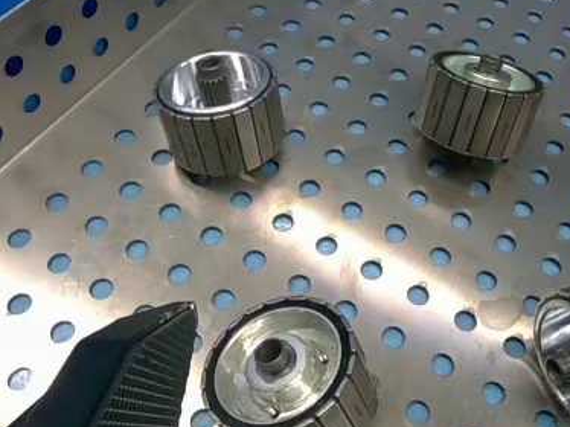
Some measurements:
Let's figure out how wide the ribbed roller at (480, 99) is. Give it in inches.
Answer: I'd estimate 1.4 in.
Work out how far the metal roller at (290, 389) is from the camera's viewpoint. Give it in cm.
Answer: Depth: 13.8 cm.
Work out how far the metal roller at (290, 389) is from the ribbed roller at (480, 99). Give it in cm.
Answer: My estimate is 10.8 cm.
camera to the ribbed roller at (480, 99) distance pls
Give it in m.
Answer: Its depth is about 0.188 m.
